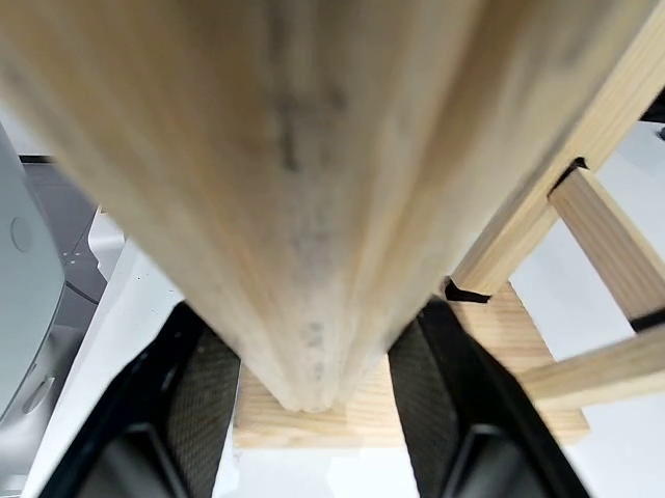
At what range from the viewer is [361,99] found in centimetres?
3.7

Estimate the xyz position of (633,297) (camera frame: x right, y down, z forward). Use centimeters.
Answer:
(13.7, 1.3, 14.1)

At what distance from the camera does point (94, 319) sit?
0.823 feet

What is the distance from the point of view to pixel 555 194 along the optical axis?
0.184m

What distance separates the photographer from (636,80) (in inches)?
5.87

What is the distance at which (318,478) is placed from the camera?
0.634 ft

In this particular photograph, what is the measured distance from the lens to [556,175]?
0.605 ft

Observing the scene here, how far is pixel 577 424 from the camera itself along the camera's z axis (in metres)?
0.203

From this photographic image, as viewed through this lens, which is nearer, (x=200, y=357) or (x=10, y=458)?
(x=200, y=357)

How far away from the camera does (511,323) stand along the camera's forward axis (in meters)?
0.252

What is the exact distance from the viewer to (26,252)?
7.12 inches

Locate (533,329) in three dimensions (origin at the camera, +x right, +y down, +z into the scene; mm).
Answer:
(162, 49, 248)

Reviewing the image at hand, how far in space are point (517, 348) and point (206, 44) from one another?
0.269 metres

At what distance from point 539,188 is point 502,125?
18.5 cm

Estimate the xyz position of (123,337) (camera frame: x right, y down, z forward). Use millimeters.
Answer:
(-156, 54, 242)

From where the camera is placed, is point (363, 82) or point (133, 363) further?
point (133, 363)

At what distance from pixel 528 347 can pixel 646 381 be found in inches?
4.31

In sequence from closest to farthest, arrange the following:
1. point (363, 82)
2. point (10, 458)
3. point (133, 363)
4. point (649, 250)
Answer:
point (363, 82) → point (133, 363) → point (649, 250) → point (10, 458)

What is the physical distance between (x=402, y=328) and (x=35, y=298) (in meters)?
0.224

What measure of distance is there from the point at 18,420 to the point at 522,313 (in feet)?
1.197

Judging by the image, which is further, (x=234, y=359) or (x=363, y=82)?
(x=234, y=359)

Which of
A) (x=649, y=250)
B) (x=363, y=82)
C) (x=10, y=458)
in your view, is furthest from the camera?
(x=10, y=458)
